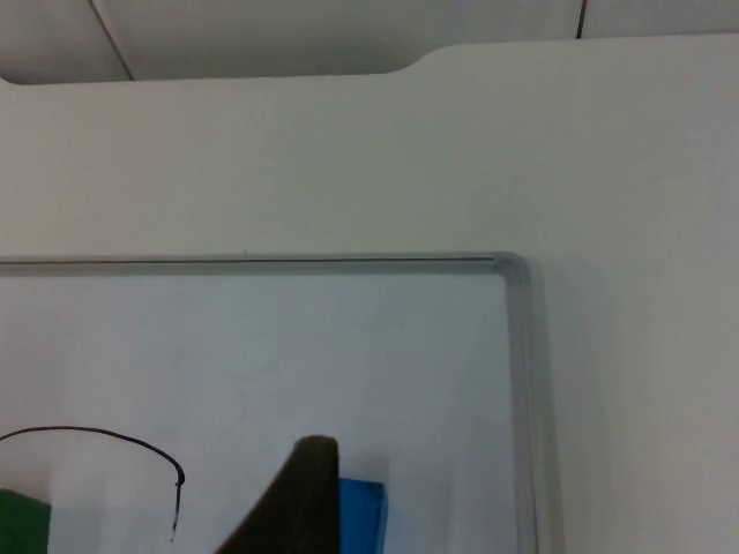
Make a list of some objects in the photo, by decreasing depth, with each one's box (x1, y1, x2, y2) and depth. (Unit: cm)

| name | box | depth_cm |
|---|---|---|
| whiteboard | [0, 271, 516, 554] | 45.4 |
| blue block | [339, 479, 388, 554] | 36.4 |

